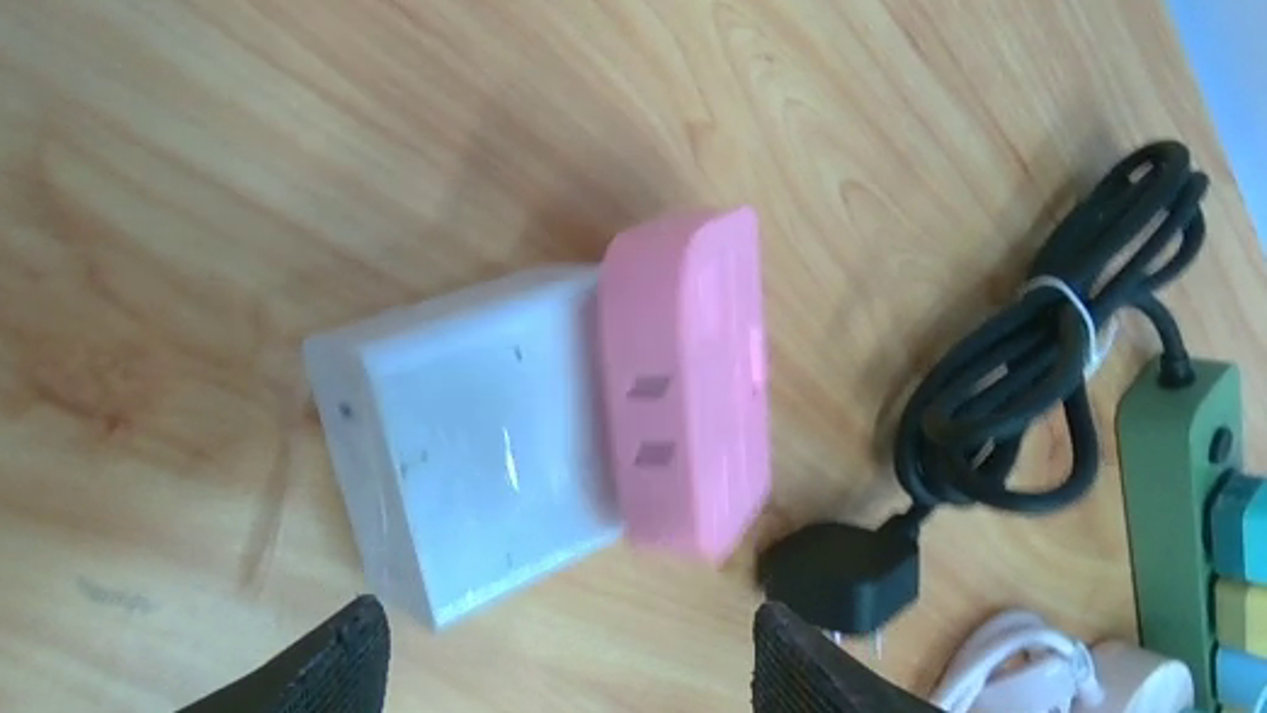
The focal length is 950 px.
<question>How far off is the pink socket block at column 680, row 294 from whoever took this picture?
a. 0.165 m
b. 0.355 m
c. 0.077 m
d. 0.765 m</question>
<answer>a. 0.165 m</answer>
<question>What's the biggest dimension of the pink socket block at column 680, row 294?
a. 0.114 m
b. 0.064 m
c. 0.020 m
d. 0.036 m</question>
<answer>b. 0.064 m</answer>
